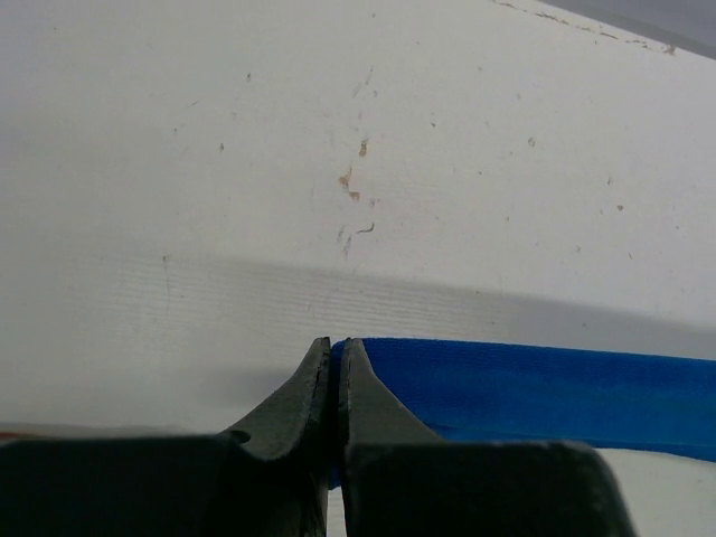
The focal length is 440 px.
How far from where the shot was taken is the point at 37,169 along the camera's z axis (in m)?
0.276

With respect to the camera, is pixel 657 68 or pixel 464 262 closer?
pixel 464 262

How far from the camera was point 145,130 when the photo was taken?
30.0 centimetres

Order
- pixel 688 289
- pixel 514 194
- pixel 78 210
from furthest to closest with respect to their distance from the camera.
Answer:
pixel 688 289, pixel 514 194, pixel 78 210

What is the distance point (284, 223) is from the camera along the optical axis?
31.5 centimetres

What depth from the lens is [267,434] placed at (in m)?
0.073

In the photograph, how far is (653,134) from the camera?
44.2 centimetres

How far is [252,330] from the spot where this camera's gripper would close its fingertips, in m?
0.163

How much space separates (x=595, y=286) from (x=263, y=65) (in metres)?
0.335

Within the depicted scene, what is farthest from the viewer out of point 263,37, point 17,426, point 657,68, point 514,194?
point 657,68

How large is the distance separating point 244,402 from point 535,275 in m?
0.252

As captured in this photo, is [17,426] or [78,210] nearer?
[17,426]

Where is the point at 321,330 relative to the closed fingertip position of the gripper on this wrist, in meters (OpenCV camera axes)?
(-0.023, 0.017, 0.160)

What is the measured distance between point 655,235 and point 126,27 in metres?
0.484

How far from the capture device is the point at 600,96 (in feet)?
1.414

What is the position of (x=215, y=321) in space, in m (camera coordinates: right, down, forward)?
(-0.100, 0.033, 0.289)

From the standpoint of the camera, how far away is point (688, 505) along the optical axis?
36.8 cm

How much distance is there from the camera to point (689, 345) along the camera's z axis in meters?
0.403

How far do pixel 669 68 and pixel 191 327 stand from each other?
1.790 feet

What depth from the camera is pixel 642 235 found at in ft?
1.351

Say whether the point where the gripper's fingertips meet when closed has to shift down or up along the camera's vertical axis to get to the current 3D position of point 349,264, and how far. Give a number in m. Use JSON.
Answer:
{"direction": "up", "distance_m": 0.030}

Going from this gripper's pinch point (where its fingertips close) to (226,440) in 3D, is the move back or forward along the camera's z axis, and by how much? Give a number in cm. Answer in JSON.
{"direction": "back", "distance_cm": 11.2}

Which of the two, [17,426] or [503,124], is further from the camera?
[503,124]

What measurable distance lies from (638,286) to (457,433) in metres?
0.255

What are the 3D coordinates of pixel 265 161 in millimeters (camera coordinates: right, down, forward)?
(-73, -81, 320)

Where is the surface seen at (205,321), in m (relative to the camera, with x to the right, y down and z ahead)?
(-0.106, 0.033, 0.288)

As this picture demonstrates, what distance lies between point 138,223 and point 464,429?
0.246 meters
